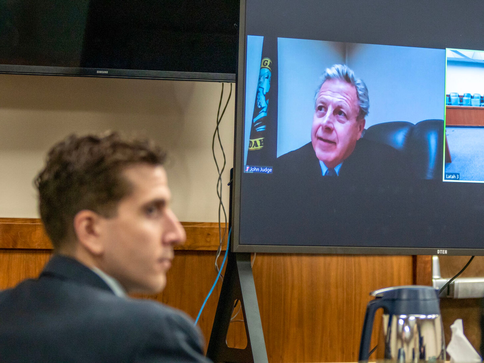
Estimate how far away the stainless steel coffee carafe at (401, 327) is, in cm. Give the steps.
Opposite edges: (362, 331), (443, 331)
Real size ≈ 20.0 cm
Size in the image = 443 - 362 = 81 px
Focal length ≈ 1950 px
Distance from the camera = focal length * real size / size in the image = 1950 * 20.0 / 81 = 481.5 cm
